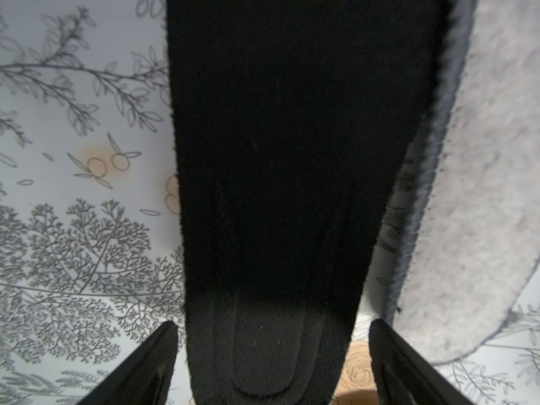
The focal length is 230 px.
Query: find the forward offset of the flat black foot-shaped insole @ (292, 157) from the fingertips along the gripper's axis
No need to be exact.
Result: Roughly 1 centimeter.
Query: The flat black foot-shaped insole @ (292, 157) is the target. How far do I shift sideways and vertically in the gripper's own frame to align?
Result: Go 0.7 centimeters to the right and 6.6 centimeters up.
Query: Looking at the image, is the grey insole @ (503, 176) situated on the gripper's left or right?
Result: Pretty sure it's right.
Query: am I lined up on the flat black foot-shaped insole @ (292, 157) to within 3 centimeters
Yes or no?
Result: no
